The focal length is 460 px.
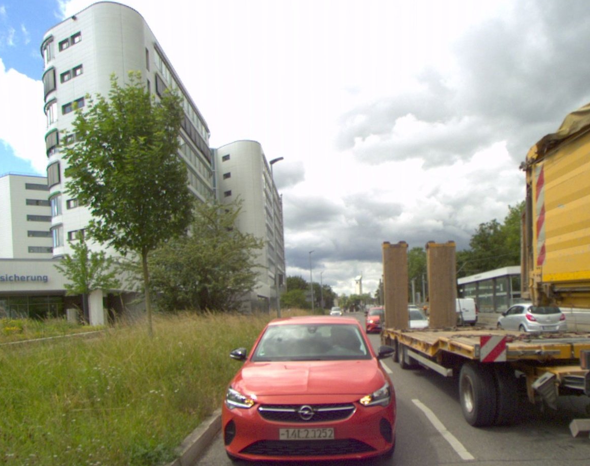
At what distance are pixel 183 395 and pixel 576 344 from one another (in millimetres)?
5609

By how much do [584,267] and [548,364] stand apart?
2.67 meters

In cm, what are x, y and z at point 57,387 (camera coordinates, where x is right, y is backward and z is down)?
(-298, -592, 197)

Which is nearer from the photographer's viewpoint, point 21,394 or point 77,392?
point 21,394

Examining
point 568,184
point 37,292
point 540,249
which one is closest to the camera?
point 568,184

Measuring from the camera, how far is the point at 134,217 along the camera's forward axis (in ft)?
36.5

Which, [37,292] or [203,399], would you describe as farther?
[37,292]

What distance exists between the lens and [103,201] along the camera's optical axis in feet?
35.7

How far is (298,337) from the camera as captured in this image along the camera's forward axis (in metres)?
5.59

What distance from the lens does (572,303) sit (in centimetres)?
276

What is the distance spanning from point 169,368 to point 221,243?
1519cm

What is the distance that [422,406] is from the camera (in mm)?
7054

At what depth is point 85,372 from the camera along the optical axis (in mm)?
6414

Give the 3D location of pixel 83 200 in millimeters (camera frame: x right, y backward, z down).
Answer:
(-4771, -11388, -655)

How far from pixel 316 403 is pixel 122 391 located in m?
3.50

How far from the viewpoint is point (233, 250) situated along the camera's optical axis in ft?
71.4

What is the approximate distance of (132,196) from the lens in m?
10.8

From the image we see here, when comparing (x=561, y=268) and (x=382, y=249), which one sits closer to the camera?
(x=561, y=268)

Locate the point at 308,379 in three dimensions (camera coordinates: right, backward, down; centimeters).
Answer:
(16, -459, 150)

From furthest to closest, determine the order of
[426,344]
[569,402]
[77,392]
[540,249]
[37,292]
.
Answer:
1. [37,292]
2. [426,344]
3. [77,392]
4. [569,402]
5. [540,249]

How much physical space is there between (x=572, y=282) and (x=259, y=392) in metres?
2.91

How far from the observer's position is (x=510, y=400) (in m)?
4.96

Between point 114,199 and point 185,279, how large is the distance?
888 cm
